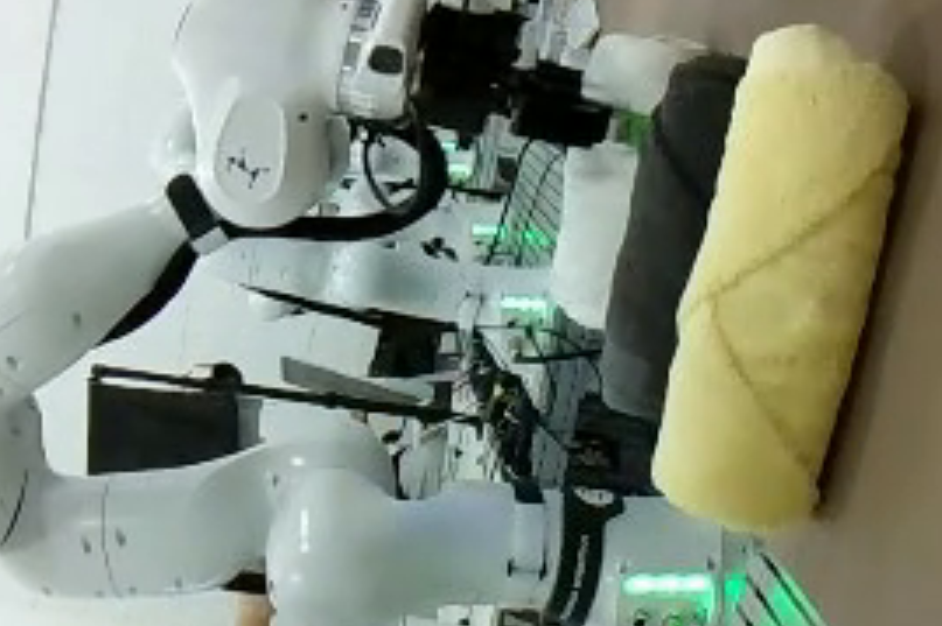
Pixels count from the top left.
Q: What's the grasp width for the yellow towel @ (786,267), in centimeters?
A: About 8.1 cm.
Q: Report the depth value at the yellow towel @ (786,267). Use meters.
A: 0.544 m or so.
